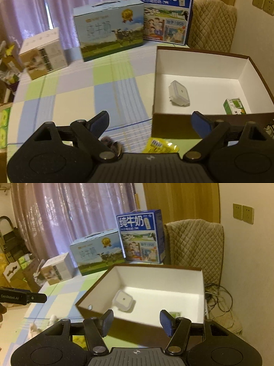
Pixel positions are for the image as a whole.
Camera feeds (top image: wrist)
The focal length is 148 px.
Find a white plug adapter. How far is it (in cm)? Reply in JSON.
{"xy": [179, 93], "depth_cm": 40.2}
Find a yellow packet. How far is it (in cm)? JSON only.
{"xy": [160, 146], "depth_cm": 33.9}
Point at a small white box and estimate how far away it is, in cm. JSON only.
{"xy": [42, 55], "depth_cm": 44.1}
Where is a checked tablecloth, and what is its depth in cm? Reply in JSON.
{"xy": [75, 89], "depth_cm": 45.8}
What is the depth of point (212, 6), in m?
0.711
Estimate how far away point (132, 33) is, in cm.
59.0
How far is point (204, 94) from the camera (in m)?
0.468
